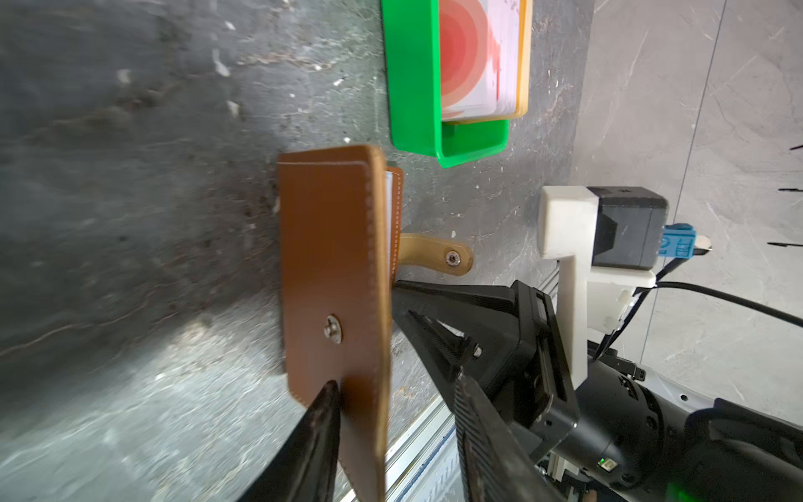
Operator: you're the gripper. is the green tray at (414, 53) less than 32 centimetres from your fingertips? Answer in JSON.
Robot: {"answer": true}
